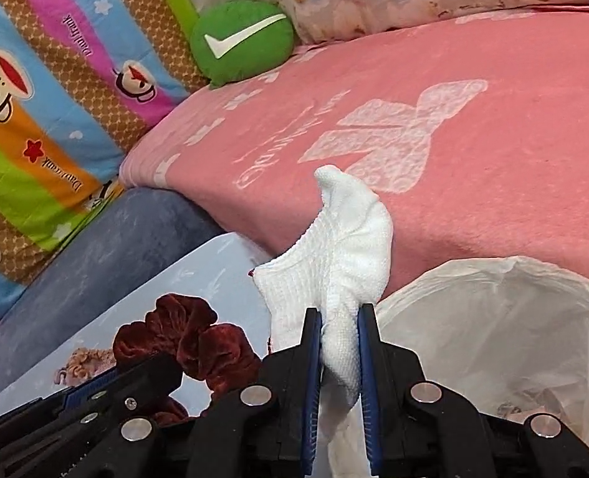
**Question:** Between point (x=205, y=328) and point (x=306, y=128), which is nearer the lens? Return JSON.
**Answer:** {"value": "point (x=205, y=328)"}

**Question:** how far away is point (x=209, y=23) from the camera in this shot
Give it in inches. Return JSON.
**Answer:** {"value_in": 45.2}

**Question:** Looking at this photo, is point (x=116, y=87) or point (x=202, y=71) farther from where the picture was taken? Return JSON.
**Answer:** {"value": "point (x=202, y=71)"}

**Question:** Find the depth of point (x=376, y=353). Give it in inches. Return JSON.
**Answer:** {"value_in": 3.7}

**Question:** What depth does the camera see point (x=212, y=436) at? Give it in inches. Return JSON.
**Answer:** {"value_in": 2.7}

